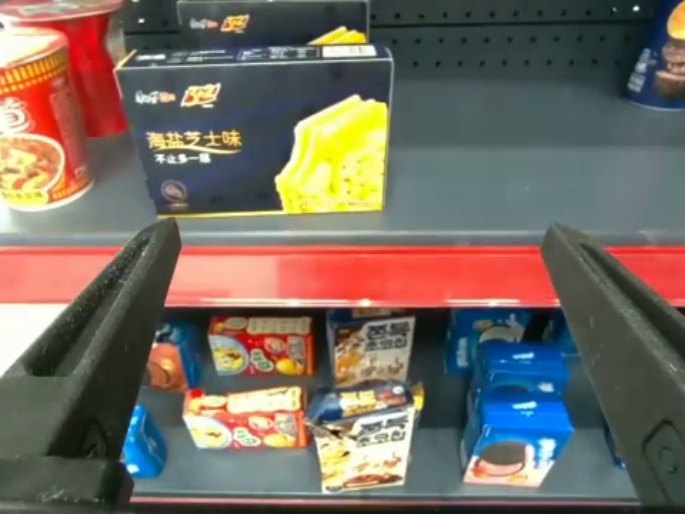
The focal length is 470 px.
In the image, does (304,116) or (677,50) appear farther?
(677,50)

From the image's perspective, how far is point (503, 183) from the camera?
35.2 centimetres

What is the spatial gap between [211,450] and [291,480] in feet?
0.360

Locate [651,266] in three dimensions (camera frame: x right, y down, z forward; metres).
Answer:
(0.203, 0.006, 0.313)

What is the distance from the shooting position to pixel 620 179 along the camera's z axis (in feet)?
1.162

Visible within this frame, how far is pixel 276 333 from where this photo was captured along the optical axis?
61.1 cm

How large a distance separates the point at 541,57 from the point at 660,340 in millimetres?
523

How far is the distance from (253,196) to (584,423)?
54.4 cm

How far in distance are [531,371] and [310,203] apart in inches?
14.26

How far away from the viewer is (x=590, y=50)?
1.698 feet

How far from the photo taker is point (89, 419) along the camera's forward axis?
0.073 m

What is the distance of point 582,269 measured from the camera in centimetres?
10.4

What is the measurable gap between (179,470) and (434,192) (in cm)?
46.6

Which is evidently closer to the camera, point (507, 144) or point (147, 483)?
point (507, 144)

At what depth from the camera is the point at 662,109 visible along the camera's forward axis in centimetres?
44.5

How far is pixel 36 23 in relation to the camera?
1.201ft

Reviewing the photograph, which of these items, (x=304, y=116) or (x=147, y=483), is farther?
(x=147, y=483)

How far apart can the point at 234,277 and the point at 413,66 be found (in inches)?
13.58

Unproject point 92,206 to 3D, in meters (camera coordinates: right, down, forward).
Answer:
(-0.201, -0.041, 0.365)

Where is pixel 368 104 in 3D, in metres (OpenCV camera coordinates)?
(0.016, -0.096, 0.297)

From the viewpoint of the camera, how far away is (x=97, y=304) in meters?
0.090
